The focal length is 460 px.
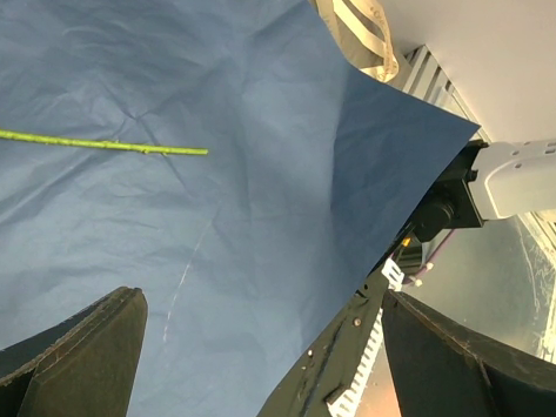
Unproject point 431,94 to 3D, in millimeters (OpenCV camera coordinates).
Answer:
(232, -171, 708)

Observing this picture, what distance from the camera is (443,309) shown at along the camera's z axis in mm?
627

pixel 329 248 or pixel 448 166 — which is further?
pixel 329 248

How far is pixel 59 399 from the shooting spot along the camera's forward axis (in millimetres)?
85

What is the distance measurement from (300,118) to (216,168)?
12.2 centimetres

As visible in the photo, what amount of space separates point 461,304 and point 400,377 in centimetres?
58.6

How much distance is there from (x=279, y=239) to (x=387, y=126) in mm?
168

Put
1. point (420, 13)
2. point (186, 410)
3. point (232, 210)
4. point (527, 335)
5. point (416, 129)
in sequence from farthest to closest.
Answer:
point (527, 335), point (420, 13), point (416, 129), point (232, 210), point (186, 410)

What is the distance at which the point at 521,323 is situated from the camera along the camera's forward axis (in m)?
0.754

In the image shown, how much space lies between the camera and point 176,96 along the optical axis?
1.408 ft

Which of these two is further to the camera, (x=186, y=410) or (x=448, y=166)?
(x=448, y=166)

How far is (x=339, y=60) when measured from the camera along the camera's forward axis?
0.546 m

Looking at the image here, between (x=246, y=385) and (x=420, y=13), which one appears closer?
(x=246, y=385)

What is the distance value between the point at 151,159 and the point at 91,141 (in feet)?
0.171

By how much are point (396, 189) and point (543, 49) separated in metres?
0.375

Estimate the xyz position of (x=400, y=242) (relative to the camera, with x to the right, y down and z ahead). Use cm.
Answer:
(13.8, 3.9, 52.3)

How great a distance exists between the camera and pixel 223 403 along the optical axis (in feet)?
1.308

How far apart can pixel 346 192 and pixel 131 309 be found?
0.389 metres

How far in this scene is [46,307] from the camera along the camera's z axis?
32.8 cm

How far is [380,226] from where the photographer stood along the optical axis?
465 millimetres

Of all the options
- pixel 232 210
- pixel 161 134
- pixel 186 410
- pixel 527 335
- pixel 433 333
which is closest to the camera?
pixel 433 333

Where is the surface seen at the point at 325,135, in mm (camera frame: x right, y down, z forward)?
(52, -80, 520)

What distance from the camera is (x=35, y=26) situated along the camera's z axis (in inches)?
14.25
